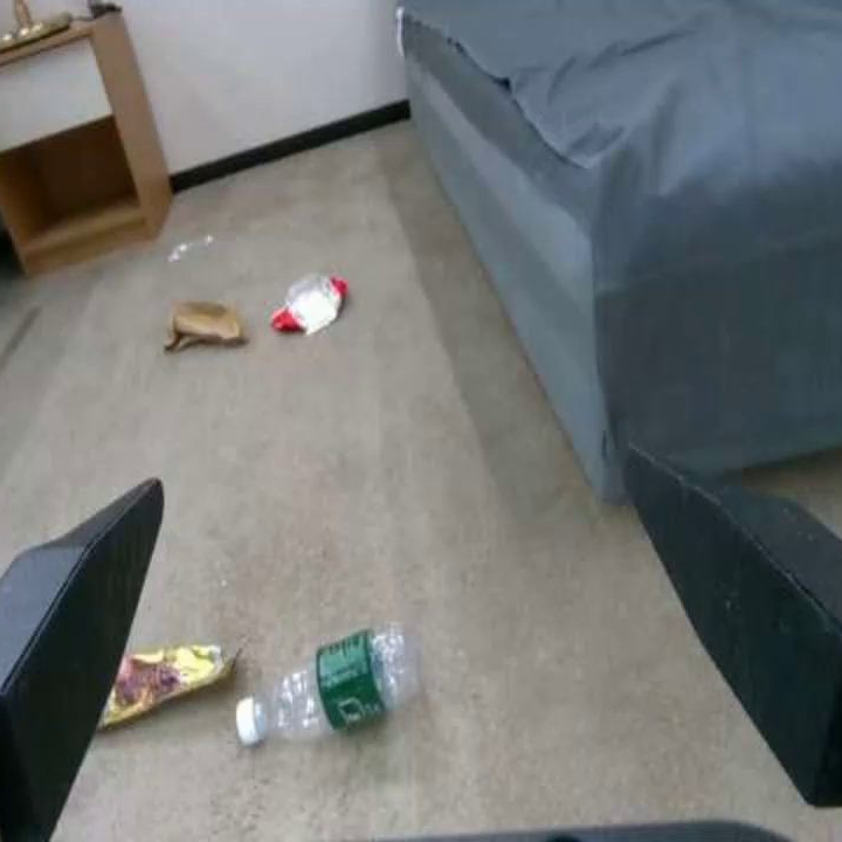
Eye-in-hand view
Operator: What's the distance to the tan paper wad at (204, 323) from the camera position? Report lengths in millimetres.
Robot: 1133 mm
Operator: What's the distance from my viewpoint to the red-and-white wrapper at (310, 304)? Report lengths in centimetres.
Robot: 111.2 cm
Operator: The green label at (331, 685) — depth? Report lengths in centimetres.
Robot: 52.4 cm
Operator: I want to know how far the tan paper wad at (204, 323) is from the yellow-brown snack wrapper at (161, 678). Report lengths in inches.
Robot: 24.3 in
